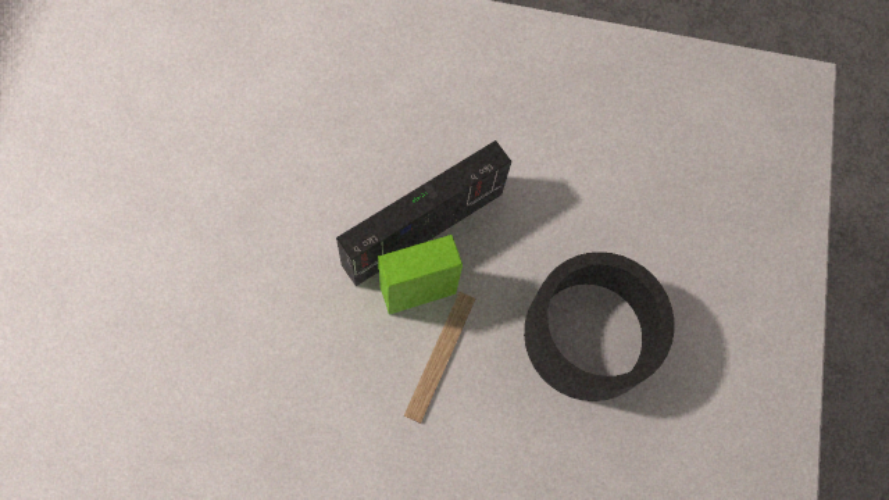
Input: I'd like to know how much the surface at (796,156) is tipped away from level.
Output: 0°
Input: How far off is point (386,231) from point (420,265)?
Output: 36 mm
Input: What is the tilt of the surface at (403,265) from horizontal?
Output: 0°
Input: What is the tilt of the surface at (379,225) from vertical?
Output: 90°
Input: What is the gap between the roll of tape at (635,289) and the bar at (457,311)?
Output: 38 mm
